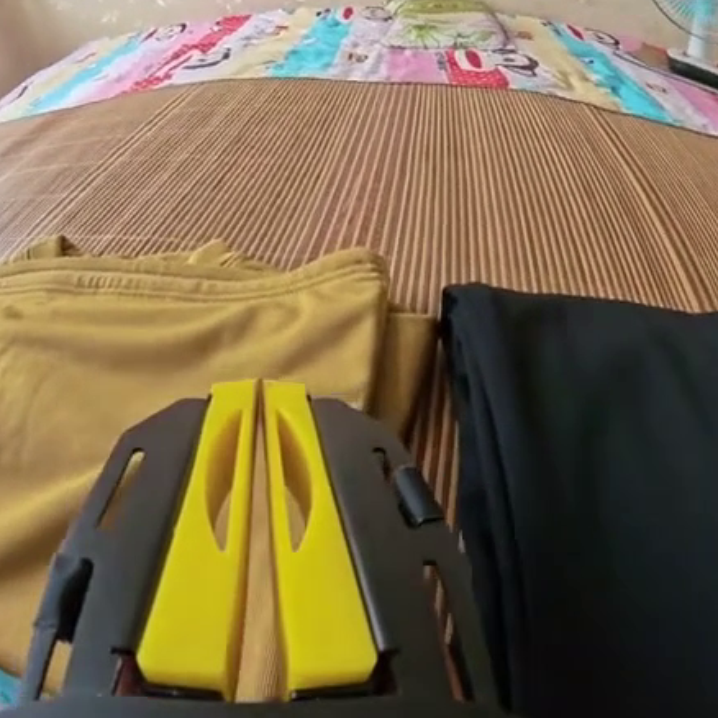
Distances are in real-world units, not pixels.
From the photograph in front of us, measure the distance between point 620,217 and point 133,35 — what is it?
1788mm

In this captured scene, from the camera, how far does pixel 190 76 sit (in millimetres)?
847

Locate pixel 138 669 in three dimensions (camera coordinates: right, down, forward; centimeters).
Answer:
(-3.0, 4.5, 5.1)

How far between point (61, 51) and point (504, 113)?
190.3cm

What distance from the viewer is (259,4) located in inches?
51.83

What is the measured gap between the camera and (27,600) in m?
0.18

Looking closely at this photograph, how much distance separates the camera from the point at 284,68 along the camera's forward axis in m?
0.84

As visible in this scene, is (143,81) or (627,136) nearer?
(627,136)

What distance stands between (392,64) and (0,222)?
2.575ft

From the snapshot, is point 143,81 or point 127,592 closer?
point 127,592

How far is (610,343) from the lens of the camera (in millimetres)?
251

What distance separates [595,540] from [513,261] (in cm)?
26.5

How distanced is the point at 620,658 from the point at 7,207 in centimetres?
76.8

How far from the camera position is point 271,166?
515mm

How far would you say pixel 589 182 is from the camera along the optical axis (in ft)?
1.61

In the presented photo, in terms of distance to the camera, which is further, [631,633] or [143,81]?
[143,81]

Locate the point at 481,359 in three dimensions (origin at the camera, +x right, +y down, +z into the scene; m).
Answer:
(0.064, 0.000, 0.240)

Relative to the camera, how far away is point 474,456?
0.24 metres

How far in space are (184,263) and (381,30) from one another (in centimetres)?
111.5

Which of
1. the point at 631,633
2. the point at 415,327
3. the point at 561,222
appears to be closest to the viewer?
the point at 631,633

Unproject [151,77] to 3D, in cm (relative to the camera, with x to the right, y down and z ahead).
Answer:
(-44.8, -67.7, 89.9)

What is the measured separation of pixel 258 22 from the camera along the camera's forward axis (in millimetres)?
1233

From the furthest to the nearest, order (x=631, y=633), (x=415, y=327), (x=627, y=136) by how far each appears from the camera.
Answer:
1. (x=627, y=136)
2. (x=415, y=327)
3. (x=631, y=633)
